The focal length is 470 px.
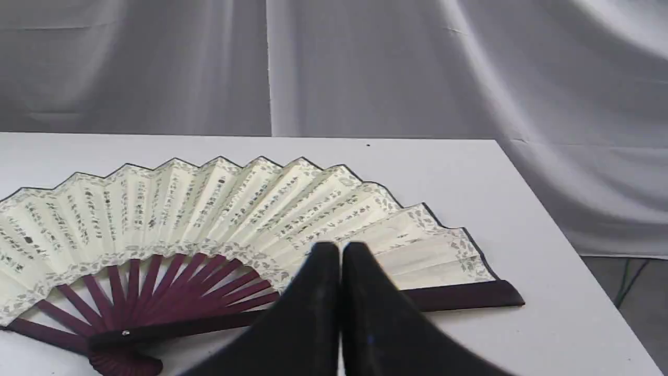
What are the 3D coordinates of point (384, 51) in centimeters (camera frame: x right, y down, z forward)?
(13.4, -31.3, 134.9)

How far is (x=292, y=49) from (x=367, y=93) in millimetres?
252

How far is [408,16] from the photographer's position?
1.32 metres

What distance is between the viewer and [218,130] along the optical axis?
143.5 centimetres

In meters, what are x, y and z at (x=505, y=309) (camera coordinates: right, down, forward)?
(0.137, 0.121, 0.388)

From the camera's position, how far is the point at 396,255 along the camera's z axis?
43.1 cm

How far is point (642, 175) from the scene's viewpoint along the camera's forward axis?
1.59 m

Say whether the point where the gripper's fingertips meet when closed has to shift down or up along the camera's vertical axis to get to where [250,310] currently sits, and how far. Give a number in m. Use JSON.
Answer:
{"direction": "down", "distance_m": 0.084}

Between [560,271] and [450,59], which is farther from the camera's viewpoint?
[450,59]

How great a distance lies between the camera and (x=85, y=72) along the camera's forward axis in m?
1.42

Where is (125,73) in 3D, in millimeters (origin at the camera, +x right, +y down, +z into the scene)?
(-632, -262, 1410)

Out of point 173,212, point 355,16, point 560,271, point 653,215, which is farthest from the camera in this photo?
point 653,215

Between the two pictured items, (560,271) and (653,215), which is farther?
(653,215)

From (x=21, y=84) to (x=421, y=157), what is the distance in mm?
1360

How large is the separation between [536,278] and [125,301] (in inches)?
13.74

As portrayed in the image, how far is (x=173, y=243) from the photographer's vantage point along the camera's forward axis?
0.45m

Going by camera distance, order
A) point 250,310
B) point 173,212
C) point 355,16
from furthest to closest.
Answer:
point 355,16 > point 173,212 > point 250,310

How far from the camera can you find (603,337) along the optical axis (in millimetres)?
363

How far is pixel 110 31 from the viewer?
4.486 ft

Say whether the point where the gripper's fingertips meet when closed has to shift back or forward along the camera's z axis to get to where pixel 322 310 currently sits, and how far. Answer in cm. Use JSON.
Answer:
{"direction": "back", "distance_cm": 4.0}

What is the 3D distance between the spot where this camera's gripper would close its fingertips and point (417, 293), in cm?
28.6

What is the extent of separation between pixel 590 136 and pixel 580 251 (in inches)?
17.31

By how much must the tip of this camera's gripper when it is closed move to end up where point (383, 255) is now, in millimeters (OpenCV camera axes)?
(42, 57, 311)

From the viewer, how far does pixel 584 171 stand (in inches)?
61.61

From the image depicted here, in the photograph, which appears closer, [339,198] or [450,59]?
[339,198]

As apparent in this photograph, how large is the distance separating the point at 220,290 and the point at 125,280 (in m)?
0.09

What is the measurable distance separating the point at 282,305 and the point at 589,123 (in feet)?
5.36
